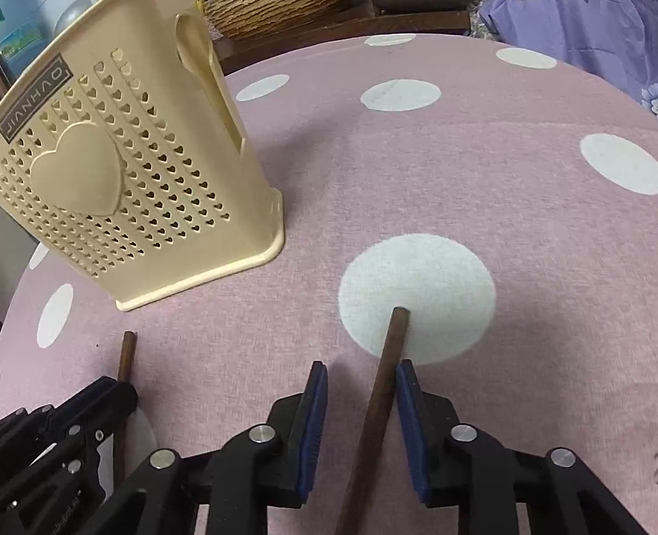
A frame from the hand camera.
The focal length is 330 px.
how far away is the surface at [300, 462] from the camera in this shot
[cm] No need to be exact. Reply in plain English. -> The estimated depth of the surface at [300, 462] from the camera is 7 cm.
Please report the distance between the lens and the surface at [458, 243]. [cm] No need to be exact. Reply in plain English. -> From the viewpoint of this photo, the surface at [458, 243] is 15 cm away.
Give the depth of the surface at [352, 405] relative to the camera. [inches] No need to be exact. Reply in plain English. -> Relative to the camera, the surface at [352, 405] sits at a depth of 5 in.
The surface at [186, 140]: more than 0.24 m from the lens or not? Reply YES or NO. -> NO.
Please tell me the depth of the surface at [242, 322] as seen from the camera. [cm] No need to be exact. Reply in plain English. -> Seen from the camera, the surface at [242, 322] lies at a depth of 16 cm.
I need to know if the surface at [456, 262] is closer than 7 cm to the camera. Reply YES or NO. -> NO.
